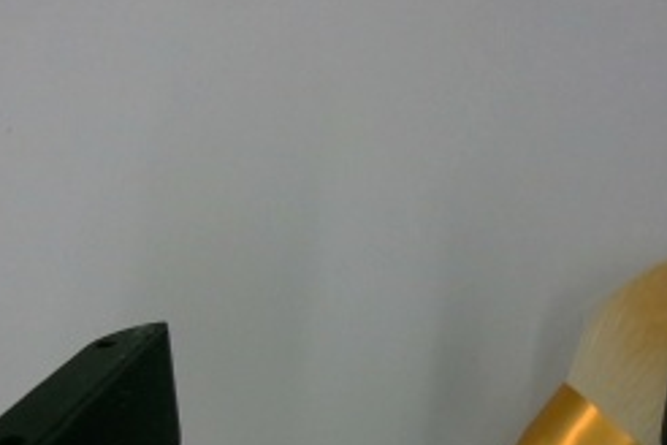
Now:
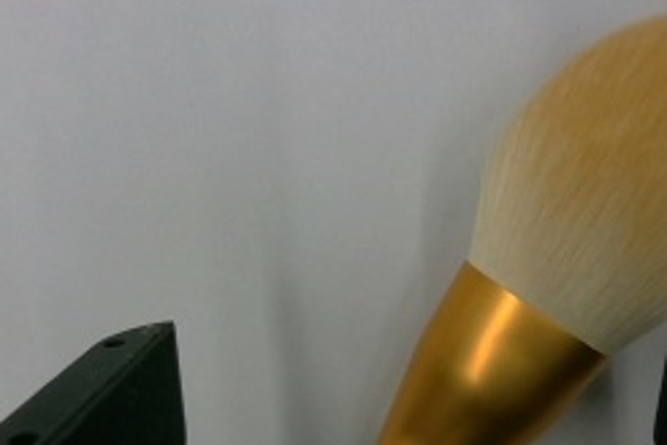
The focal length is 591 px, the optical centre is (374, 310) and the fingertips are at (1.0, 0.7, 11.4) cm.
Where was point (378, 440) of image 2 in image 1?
out of view
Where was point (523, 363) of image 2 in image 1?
out of view
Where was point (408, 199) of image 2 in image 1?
[526, 335]
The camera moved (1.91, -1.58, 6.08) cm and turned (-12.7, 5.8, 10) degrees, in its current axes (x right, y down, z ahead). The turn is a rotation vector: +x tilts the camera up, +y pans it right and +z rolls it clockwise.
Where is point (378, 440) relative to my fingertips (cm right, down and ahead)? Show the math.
In image 1: out of view, so can't triangulate
Depth ~ 11.9 cm
Right of the camera = (x - centre x) * depth / focal length = (378 - 374) * 11.9 / 591 = 0.1 cm
Down from the camera = (y - centre y) * depth / focal length = (440 - 310) * 11.9 / 591 = 2.6 cm
Offset = (right, down, depth) - fingertips = (0.1, 2.6, 11.9) - (1.0, 0.7, 11.4) = (-0.9, 1.9, 0.5) cm
If I closed now, would that point be between the fingertips? no
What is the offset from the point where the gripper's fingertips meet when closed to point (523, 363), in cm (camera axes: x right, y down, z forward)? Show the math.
In image 1: out of view, so can't triangulate
Depth ~ 10.1 cm
Right of the camera = (x - centre x) * depth / focal length = (523 - 374) * 10.1 / 591 = 2.5 cm
Down from the camera = (y - centre y) * depth / focal length = (363 - 310) * 10.1 / 591 = 0.9 cm
Offset = (right, down, depth) - fingertips = (2.5, 0.9, 10.1) - (1.0, 0.7, 11.4) = (1.5, 0.2, -1.3) cm
If I closed now, would that point be between the fingertips? yes
